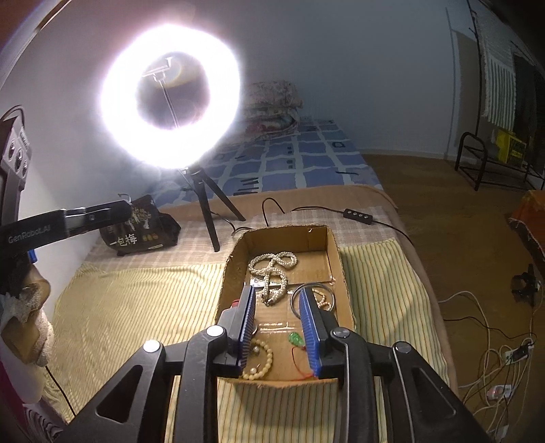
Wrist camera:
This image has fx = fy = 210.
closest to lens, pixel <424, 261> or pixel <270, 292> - pixel <270, 292>
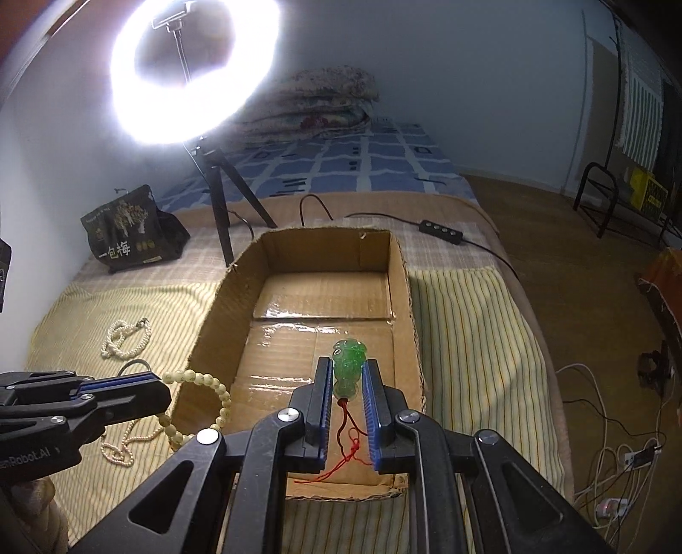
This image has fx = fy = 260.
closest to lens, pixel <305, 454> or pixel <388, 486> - pixel <305, 454>
